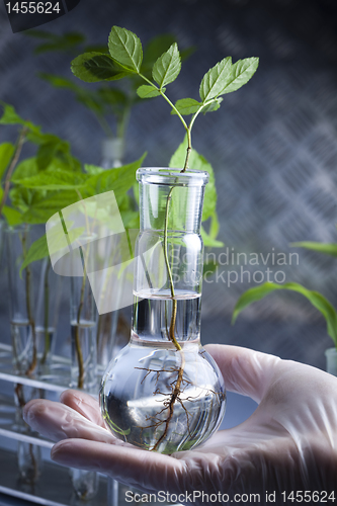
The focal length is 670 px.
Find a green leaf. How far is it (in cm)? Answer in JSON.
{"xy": [208, 188], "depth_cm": 51.8}
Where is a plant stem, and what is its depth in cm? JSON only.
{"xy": [170, 275], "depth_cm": 37.9}
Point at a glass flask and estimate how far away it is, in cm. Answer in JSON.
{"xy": [165, 326], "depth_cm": 39.4}
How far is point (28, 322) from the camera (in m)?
0.631
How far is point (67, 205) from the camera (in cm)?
55.6
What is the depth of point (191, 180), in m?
0.389
